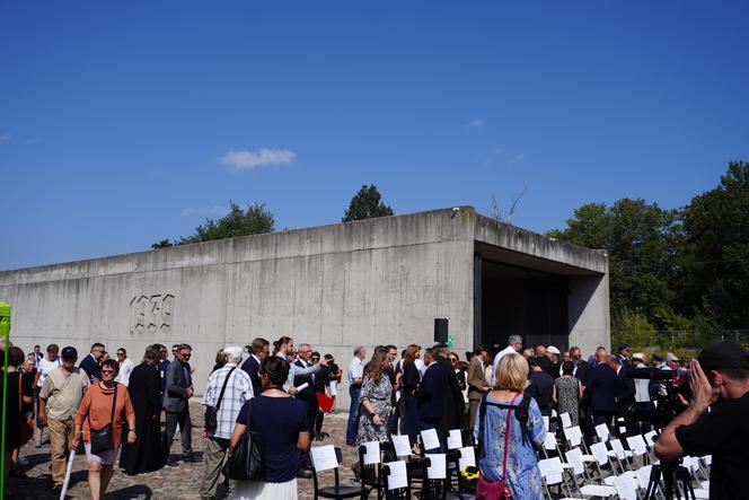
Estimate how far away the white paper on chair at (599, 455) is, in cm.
713.7
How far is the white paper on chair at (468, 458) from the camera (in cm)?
669.5
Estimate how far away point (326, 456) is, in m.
5.863
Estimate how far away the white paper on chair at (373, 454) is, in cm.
635.9
